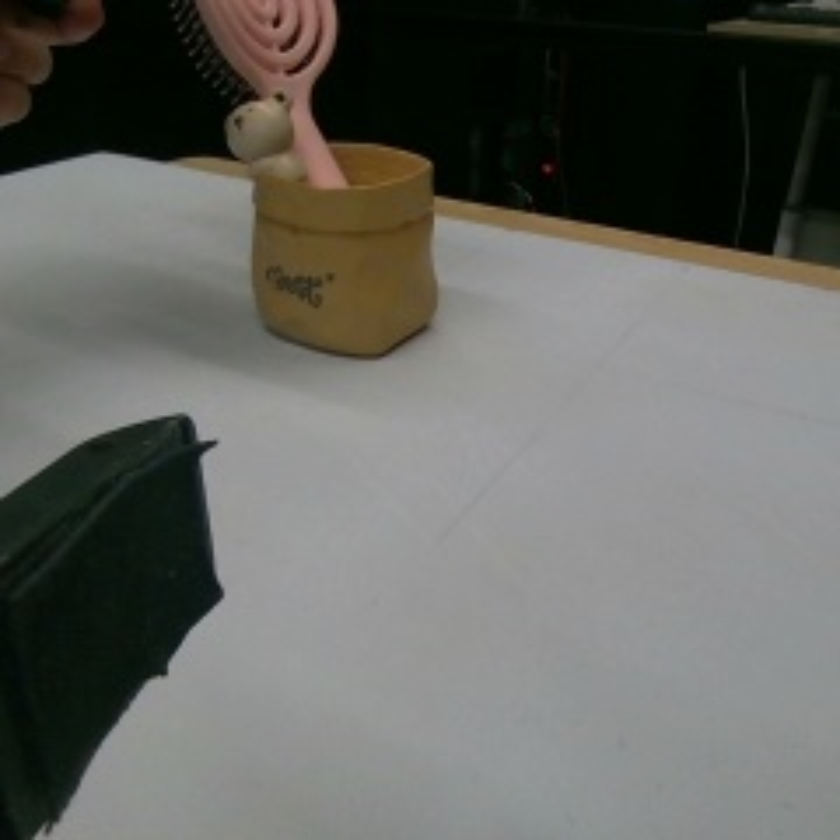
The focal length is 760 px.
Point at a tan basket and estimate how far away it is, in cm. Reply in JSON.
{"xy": [341, 253], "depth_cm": 31.2}
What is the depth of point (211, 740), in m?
0.176
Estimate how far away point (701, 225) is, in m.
1.781
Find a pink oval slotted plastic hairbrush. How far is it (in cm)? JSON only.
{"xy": [274, 36], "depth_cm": 31.3}
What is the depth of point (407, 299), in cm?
33.8
